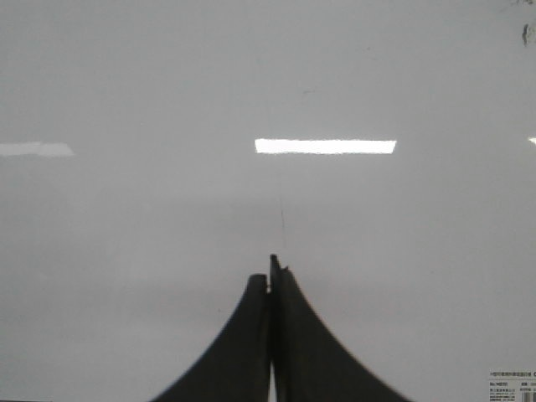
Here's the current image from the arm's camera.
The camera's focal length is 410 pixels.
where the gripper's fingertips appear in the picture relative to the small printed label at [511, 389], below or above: Above
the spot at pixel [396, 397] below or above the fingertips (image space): Below
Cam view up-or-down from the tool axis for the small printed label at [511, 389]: Down
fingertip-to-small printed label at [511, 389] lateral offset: Right by 16.9 centimetres
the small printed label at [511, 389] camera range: 29.2 centimetres
